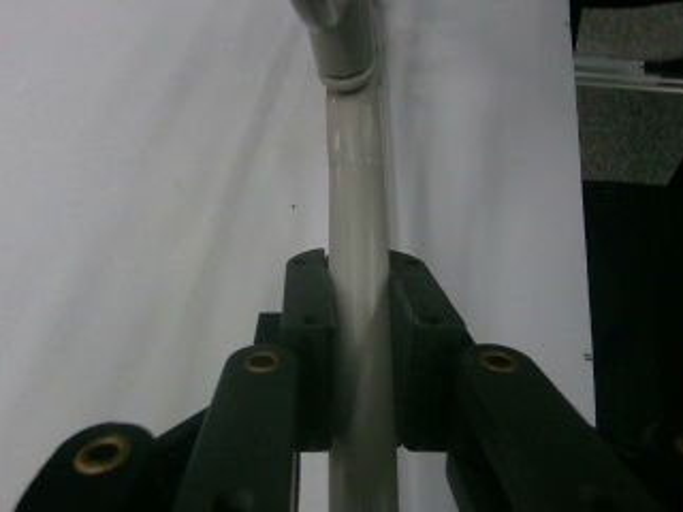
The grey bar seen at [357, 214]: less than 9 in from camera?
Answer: Yes.
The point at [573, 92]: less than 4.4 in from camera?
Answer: No.
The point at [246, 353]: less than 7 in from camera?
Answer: Yes.
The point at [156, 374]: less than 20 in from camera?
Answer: Yes.
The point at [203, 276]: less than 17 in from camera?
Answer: Yes.
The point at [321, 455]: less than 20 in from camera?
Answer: Yes.
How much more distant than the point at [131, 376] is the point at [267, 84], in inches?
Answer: ~3.0 in.
